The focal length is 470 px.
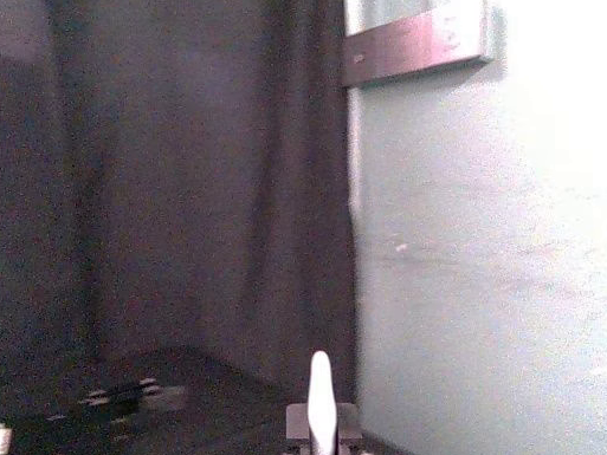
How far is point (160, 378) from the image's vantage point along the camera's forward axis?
71.6 centimetres

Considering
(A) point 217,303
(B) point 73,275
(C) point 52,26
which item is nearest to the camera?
(C) point 52,26

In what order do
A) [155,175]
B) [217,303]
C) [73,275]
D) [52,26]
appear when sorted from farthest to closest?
[217,303]
[155,175]
[73,275]
[52,26]

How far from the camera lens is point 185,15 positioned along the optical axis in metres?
0.773

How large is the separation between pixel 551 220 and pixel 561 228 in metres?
0.017

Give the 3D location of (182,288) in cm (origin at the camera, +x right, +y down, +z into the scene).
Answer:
(-22.1, 11.3, 84.2)

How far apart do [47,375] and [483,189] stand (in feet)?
2.478

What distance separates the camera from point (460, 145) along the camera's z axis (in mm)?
763

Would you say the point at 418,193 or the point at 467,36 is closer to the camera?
the point at 467,36

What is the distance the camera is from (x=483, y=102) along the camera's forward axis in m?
0.730

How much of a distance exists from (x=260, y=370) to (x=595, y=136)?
67.6 cm

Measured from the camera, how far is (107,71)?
72.3 cm

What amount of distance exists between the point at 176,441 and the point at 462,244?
0.525 meters

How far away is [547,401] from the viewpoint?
691mm

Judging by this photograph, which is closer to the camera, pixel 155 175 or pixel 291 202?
pixel 155 175

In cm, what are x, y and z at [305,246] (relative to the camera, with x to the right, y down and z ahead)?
(0.4, 3.7, 90.1)

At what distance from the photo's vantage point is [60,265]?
2.357ft

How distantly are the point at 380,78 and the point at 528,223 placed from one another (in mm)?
348

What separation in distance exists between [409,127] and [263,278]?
15.14 inches

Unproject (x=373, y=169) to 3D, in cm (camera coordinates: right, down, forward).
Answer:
(13.2, -10.9, 89.3)

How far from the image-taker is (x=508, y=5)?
0.691 metres

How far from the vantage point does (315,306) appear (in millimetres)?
908

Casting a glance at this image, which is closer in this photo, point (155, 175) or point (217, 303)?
point (155, 175)
